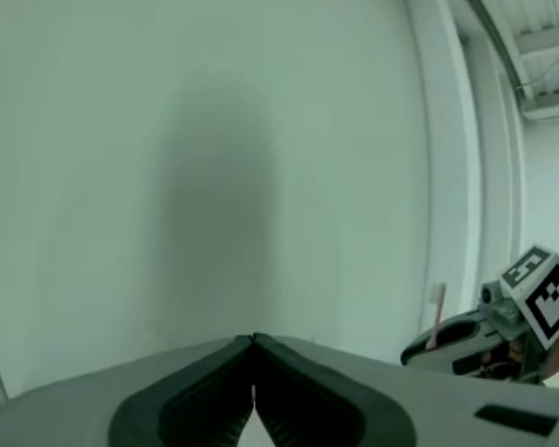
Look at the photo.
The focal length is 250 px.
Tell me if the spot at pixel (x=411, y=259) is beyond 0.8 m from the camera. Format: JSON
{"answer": true}

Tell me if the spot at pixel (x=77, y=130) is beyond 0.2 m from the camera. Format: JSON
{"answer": true}

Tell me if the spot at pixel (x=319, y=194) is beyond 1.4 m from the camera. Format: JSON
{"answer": false}

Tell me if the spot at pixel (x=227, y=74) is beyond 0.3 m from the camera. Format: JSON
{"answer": true}

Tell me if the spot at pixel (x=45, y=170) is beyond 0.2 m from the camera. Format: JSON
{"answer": true}

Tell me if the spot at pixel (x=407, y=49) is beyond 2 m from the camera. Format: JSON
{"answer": false}

